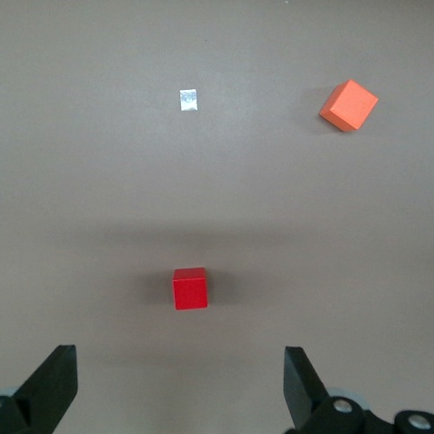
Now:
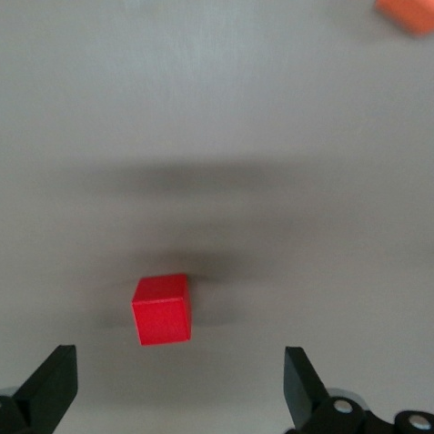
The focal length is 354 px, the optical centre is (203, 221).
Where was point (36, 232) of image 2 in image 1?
[112, 235]
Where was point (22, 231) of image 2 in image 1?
[103, 234]
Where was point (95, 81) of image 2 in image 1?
[160, 146]
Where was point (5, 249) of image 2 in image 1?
[90, 246]
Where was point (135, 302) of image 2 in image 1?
[174, 279]
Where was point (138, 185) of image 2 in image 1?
[180, 208]
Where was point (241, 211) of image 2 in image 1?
[242, 228]
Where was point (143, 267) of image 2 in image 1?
[178, 262]
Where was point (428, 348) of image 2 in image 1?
[367, 329]
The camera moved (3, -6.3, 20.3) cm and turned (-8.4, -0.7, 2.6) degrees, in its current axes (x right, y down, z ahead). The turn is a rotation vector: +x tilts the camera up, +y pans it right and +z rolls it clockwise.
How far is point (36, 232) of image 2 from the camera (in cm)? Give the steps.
Match in image 1: (112, 235)
Lens distortion: small
Corrected for the turn = (112, 235) rotated by (8.4, 0.7, -2.6) degrees = (116, 187)
Parallax in x = 116 - 36 = 80 px
Pixels from centre = 116 - 203 = -87 px
Depth = (focal length · move right - pixels from centre · move ahead) / parallax = (354 · 3 - (-87) · 20.3) / 80 = (1062 - (-1766.1)) / 80 = 2828.1 / 80 = 35.4 cm
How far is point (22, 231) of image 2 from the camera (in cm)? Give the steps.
Match in image 1: (103, 234)
Lens distortion: small
Corrected for the turn = (103, 234) rotated by (8.4, 0.7, -2.6) degrees = (107, 186)
Parallax in x = 107 - 22 = 85 px
Pixels from centre = 107 - 203 = -96 px
Depth = (focal length · move right - pixels from centre · move ahead) / parallax = (354 · 3 - (-96) · 20.3) / 85 = (1062 - (-1948.8)) / 85 = 3010.8 / 85 = 35.4 cm
